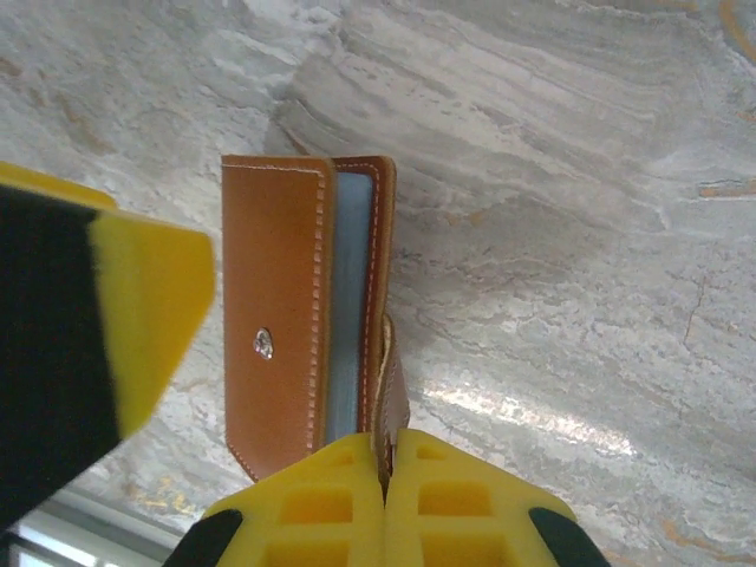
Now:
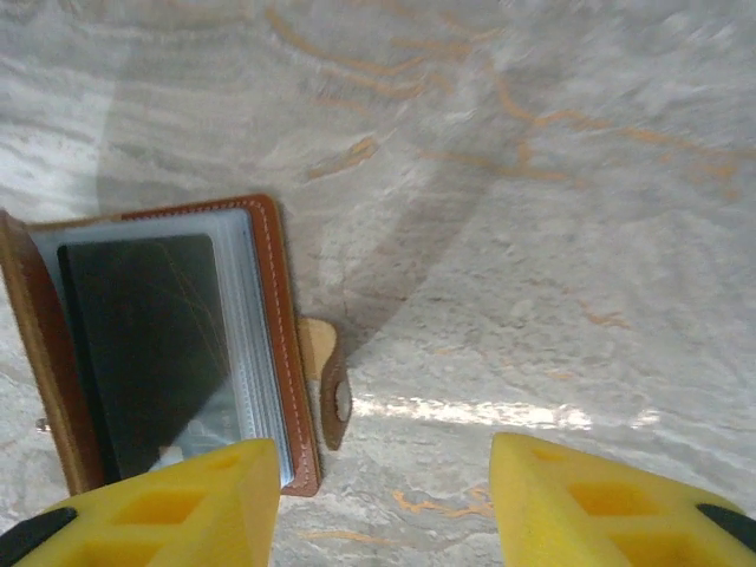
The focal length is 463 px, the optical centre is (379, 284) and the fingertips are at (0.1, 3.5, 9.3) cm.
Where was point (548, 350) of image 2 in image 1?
out of view
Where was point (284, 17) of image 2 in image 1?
[740, 17]
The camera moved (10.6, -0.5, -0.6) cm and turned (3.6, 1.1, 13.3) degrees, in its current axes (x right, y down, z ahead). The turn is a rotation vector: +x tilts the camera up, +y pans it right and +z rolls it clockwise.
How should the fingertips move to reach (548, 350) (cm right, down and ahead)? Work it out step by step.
Match in image 1: out of view, so can't triangulate
Estimated depth ≈ 13.8 cm
Right of the camera = (x − centre x) × depth ÷ focal length = (548 − 379) × 13.8 ÷ 463 = 5.0 cm
Down from the camera = (y − centre y) × depth ÷ focal length = (350 − 284) × 13.8 ÷ 463 = 2.0 cm
Offset = (right, down, depth) − fingertips = (5.0, 2.0, 13.8) − (0.1, 3.5, 9.3) = (4.9, -1.5, 4.5) cm
Is that point where the fingertips would close? no
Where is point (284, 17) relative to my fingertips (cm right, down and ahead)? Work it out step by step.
Match in image 1: (740, 17)
Lens distortion: small
With the camera's turn undone = (740, 17) rotated by (-3.6, -1.1, -13.3) degrees = (649, -13)
Shift in x = 649 − 284 = 365 px
Pixels from centre = 649 − 379 = 270 px
Depth = (focal length × move right − pixels from centre × move ahead) ÷ shift = (463 × 10.6 − 270 × (-0.6)) ÷ 365 = (4907.8 − (-162)) ÷ 365 = 5069.8 ÷ 365 = 13.9 cm
Right of the camera = (x − centre x) × depth ÷ focal length = (284 − 379) × 13.9 ÷ 463 = -2.9 cm
Down from the camera = (y − centre y) × depth ÷ focal length = (17 − 284) × 13.9 ÷ 463 = -8.0 cm
Offset = (right, down, depth) − fingertips = (-2.9, -8.0, 13.9) − (0.1, 3.5, 9.3) = (-3.0, -11.5, 4.6) cm
Is that point where the fingertips would close? no
